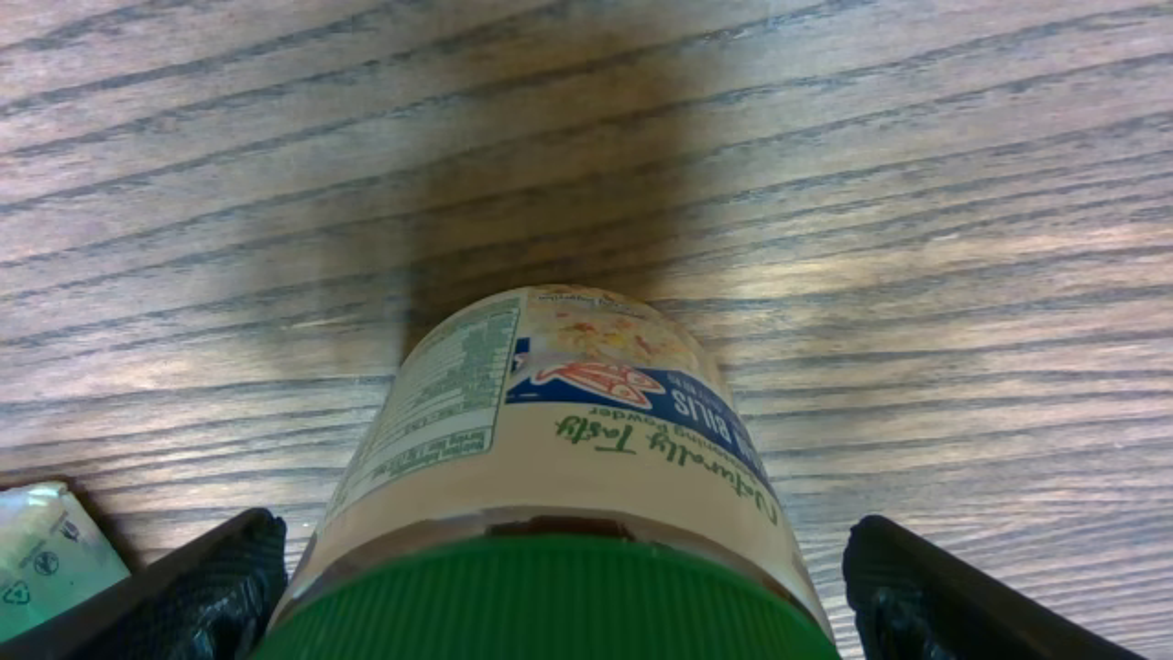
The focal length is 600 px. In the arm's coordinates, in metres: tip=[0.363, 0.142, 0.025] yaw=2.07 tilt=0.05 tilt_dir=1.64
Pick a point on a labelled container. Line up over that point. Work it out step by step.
Labelled container: at (556, 525)
Where the gripper would land: (574, 431)
Offset right in the image ~ -0.003 m
Offset up in the image ~ 0.028 m, after correcting for the viewing angle (in raw pixels, the point is below the landing spot)
Image right, in the arm's axes = (cos(yaw), sin(yaw)) = (cos(2.07), sin(2.07)) = (-0.479, 0.878)
Image up, in the arm's axes = (-sin(yaw), cos(yaw)) = (-0.878, -0.479)
Move = offset right * image right + offset up * image up = -0.003 * (-0.479, 0.878) + 0.028 * (-0.878, -0.479) = (-0.023, -0.016) m
Goal = tip + move = (0.363, 0.142) + (-0.023, -0.016) = (0.340, 0.126) m
Distance to move = sqrt((-0.023)**2 + (-0.016)**2) = 0.028 m
Lined up to begin with (within 0.02 m)? 0.028 >= 0.02, so no
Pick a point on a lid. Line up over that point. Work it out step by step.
Lid: at (495, 596)
Where the gripper would land: (574, 431)
Offset right in the image ~ -0.008 m
Offset up in the image ~ 0.026 m, after correcting for the viewing angle (in raw pixels, the point is below the landing spot)
Image right, in the arm's axes = (cos(yaw), sin(yaw)) = (cos(2.07), sin(2.07)) = (-0.479, 0.878)
Image up, in the arm's axes = (-sin(yaw), cos(yaw)) = (-0.878, -0.479)
Move = offset right * image right + offset up * image up = -0.008 * (-0.479, 0.878) + 0.026 * (-0.878, -0.479) = (-0.019, -0.019) m
Goal = tip + move = (0.363, 0.142) + (-0.019, -0.019) = (0.344, 0.123) m
Distance to move = sqrt((-0.019)**2 + (-0.019)**2) = 0.027 m
Lined up to begin with (within 0.02 m)? 0.027 >= 0.02, so no
